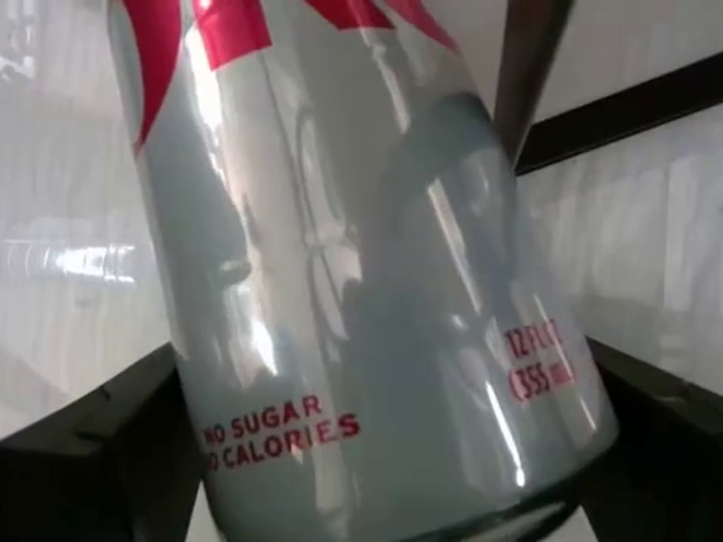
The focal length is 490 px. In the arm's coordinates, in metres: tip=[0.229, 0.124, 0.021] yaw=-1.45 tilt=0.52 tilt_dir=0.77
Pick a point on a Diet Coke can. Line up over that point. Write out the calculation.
Diet Coke can: at (401, 411)
Spot straight below the gripper: (386, 353)
Offset right in the picture ≈ 0.014 m
Offset up in the picture ≈ -0.001 m
Picture right, in the arm's axes = (cos(yaw), sin(yaw)) = (cos(-1.45), sin(-1.45)) = (0.121, -0.993)
Picture up, in the arm's axes = (-sin(yaw), cos(yaw)) = (0.993, 0.121)
Move = offset right × picture right + offset up × picture up = 0.014 × (0.121, -0.993) + (-0.001) × (0.993, 0.121) = (0.001, -0.014) m
Goal = tip + move = (0.229, 0.124) + (0.001, -0.014) = (0.230, 0.110) m
Length of the move = √(0.001² + (-0.014)²) = 0.014 m
Lined up already (within 0.02 m)? 0.014 < 0.02, so yes
